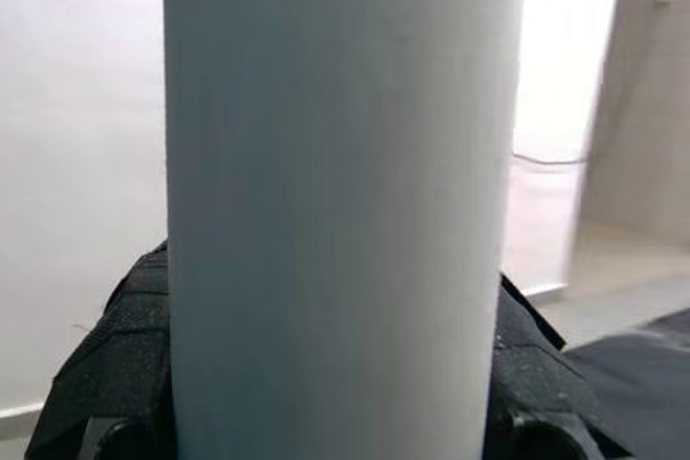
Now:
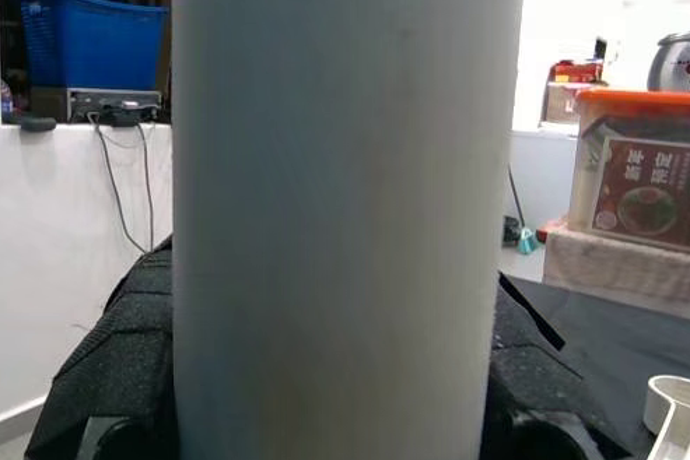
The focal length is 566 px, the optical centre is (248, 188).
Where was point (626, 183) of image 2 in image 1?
out of view
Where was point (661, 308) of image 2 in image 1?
out of view
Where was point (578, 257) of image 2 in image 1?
out of view
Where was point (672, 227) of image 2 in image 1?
out of view
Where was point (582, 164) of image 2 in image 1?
out of view
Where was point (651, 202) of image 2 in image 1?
out of view
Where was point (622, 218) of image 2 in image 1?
out of view
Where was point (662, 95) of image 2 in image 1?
out of view
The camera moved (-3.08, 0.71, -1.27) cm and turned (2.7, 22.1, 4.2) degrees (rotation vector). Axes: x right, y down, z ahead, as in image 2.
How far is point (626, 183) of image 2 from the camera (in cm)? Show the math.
In image 1: out of view, so can't triangulate
Depth ≈ 106.9 cm
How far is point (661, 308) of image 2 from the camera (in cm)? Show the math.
In image 1: out of view, so can't triangulate
Depth ≈ 99.7 cm
